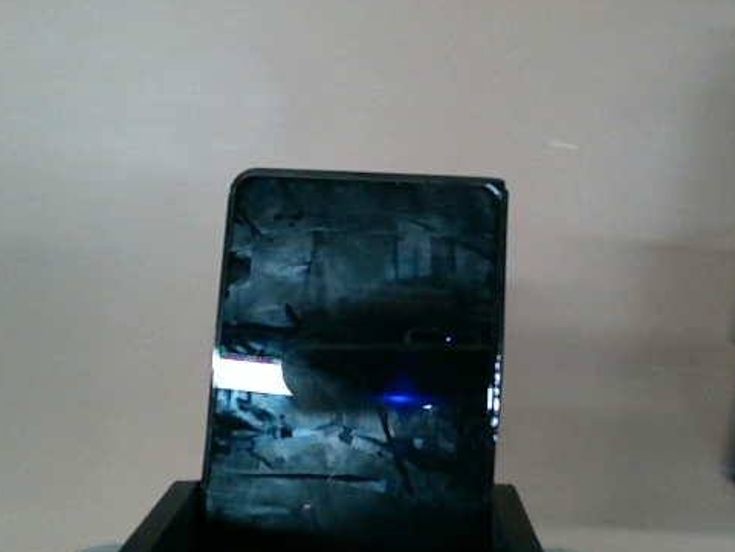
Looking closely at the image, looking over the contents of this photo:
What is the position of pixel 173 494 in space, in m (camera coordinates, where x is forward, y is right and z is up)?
(0.144, -0.047, -0.053)

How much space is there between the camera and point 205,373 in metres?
0.40

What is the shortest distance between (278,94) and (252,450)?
0.978 feet

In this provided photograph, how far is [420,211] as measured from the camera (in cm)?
14.1

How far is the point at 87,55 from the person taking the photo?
1.247ft

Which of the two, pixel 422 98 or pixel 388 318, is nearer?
pixel 388 318

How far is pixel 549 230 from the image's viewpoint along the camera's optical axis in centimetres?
40.5

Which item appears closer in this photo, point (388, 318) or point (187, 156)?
point (388, 318)

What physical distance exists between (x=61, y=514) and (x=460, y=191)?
39.9cm

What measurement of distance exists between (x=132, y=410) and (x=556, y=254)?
31.0 cm

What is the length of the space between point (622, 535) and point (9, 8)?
0.55 m

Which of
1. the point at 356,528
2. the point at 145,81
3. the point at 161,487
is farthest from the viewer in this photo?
the point at 161,487

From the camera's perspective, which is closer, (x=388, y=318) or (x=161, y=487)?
(x=388, y=318)

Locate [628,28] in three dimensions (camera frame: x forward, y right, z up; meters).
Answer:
(0.395, 0.176, 0.167)

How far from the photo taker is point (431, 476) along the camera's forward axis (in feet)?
0.44

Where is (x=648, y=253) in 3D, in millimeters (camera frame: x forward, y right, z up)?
(410, 199, 16)

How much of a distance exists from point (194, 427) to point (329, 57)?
0.26m

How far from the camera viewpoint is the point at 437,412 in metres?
0.14

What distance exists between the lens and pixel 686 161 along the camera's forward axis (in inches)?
15.96

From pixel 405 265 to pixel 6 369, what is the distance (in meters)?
0.36

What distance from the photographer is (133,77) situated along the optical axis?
0.38m

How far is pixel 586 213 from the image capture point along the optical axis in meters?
0.41

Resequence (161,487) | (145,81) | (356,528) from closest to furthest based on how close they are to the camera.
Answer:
(356,528) → (145,81) → (161,487)
